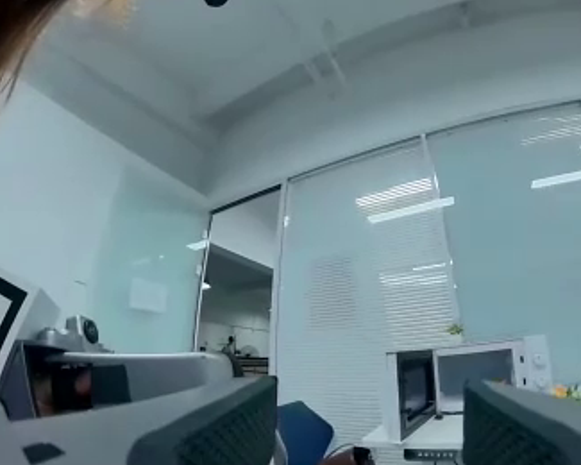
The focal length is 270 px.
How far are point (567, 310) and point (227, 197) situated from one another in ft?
8.365

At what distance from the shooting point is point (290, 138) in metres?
2.304

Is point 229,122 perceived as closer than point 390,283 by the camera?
No

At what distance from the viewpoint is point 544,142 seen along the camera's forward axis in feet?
3.450

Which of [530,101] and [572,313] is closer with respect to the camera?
[572,313]

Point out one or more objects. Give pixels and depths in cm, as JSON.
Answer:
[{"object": "microwave", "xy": [456, 371], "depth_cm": 77.6}]

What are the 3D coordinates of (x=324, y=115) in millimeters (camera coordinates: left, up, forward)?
(-254, 985, 2179)

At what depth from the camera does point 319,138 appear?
82.50 inches

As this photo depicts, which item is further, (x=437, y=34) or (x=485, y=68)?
(x=437, y=34)

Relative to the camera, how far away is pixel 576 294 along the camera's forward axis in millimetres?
742

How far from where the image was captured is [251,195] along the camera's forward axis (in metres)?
2.331

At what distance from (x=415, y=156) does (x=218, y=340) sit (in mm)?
2021

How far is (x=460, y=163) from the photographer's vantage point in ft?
4.375

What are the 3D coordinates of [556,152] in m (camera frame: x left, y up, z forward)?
(-1.404, 0.476, 0.990)

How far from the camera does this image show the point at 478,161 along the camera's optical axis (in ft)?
4.163

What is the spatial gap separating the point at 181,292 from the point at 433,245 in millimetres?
1931

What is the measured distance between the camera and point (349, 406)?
3.969 feet

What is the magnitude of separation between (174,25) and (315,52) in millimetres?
1241
